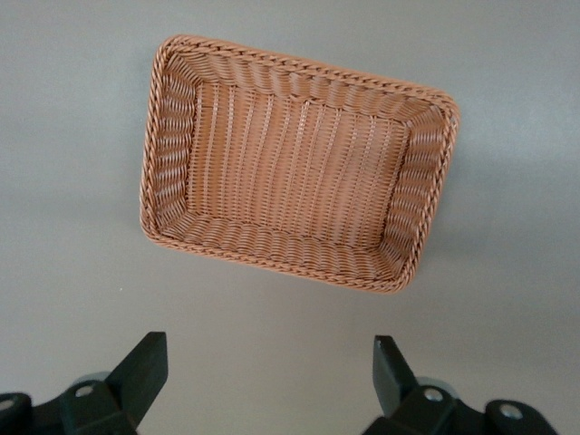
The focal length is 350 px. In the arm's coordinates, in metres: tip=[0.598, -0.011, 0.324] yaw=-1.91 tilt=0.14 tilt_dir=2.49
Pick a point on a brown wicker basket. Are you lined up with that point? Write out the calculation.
Brown wicker basket: at (291, 165)
Where the gripper would land: (294, 215)
Offset right in the image ≈ -0.003 m
Offset up in the image ≈ 0.068 m
Image right, in the arm's axes = (cos(yaw), sin(yaw)) = (cos(-1.91), sin(-1.91)) = (-0.333, -0.943)
Image up, in the arm's axes = (-sin(yaw), cos(yaw)) = (0.943, -0.333)
Move = offset right · image right + offset up · image up = -0.003 · (-0.333, -0.943) + 0.068 · (0.943, -0.333) = (0.065, -0.020) m
Goal = tip + move = (0.598, -0.011) + (0.065, -0.020) = (0.663, -0.031) m
Distance to move = √(0.065² + (-0.020)²) = 0.068 m
Lined up (within 0.02 m)? 0.068 ≥ 0.02, so no
